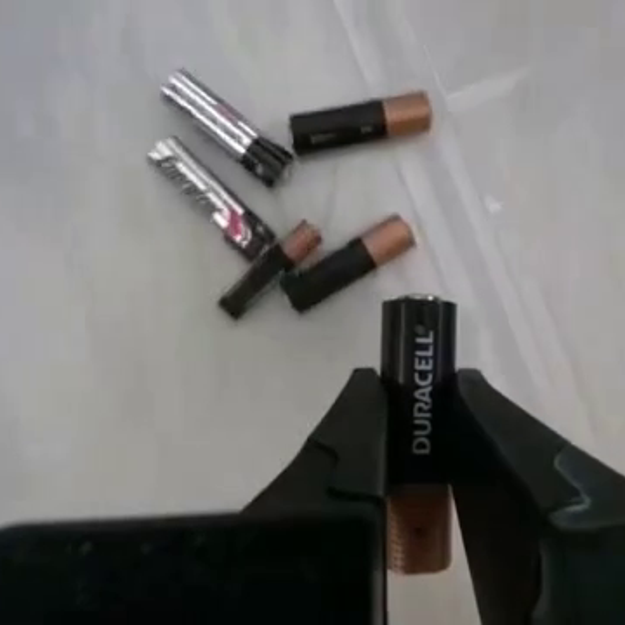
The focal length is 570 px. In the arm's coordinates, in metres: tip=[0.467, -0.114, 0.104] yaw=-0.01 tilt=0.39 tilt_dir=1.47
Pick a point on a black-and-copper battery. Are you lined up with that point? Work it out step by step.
Black-and-copper battery: at (410, 398)
Where the gripper would land: (393, 371)
Offset right in the picture ≈ -0.005 m, after correcting for the viewing angle (in raw pixels, the point is right of the landing spot)
Offset up in the picture ≈ 0.004 m
Picture right, in the arm's axes = (cos(yaw), sin(yaw)) = (cos(-0.01), sin(-0.01)) = (1.000, -0.010)
Picture up, in the arm's axes = (-sin(yaw), cos(yaw)) = (0.010, 1.000)
Move = offset right × picture right + offset up × picture up = -0.005 × (1.000, -0.010) + 0.004 × (0.010, 1.000) = (-0.005, 0.004) m
Target = tip + move = (0.467, -0.114) + (-0.005, 0.004) = (0.462, -0.110) m
Length of the move = √((-0.005)² + 0.004²) = 0.006 m
Lined up (within 0.02 m)? 0.006 < 0.02, so yes
